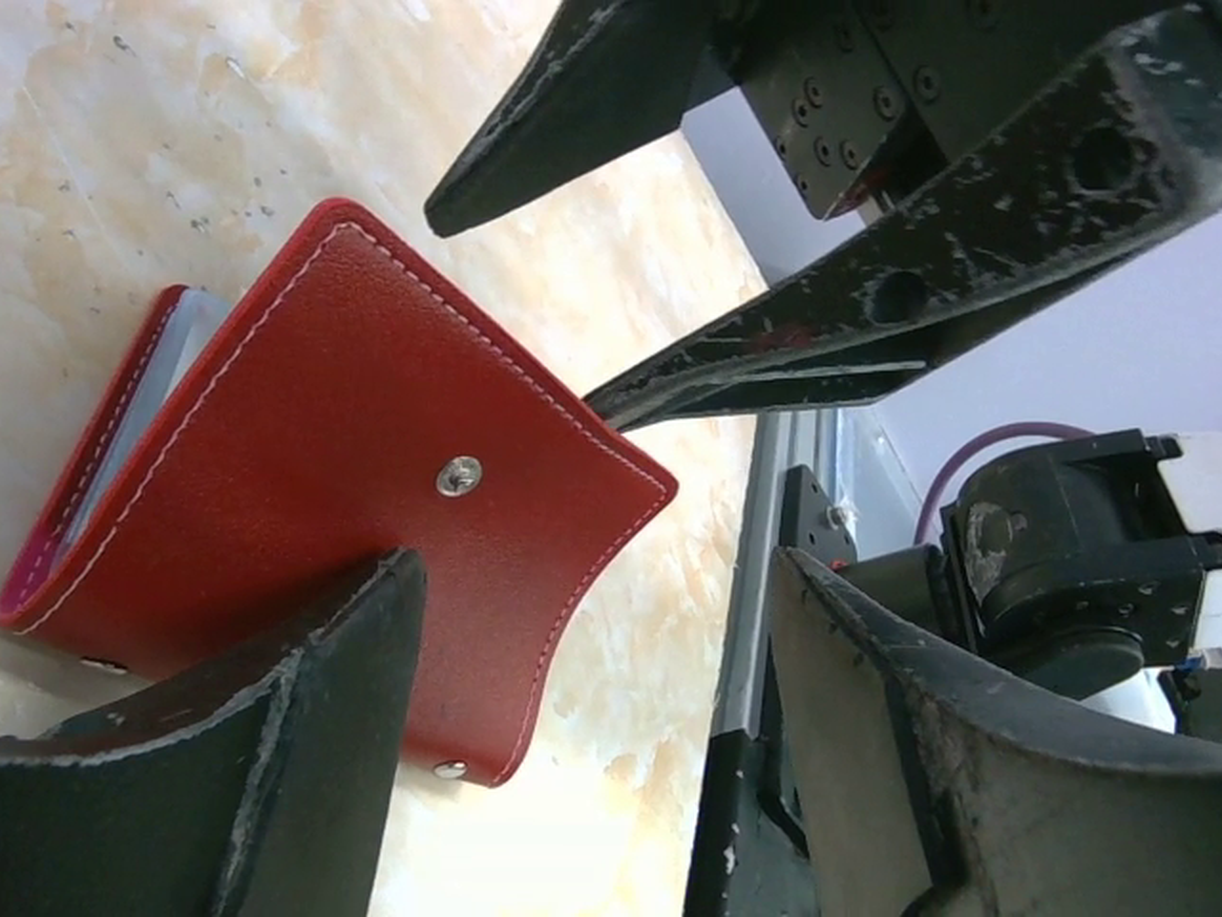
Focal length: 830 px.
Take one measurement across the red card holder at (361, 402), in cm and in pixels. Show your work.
Actual size ≈ 9.8 cm
Opposite edges: (114, 378), (560, 633)
Apparent size = √((560 − 114)² + (633 − 378)²) = 514 px
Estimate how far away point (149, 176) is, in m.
0.169
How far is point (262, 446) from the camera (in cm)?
12.1
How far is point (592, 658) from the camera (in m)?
0.244
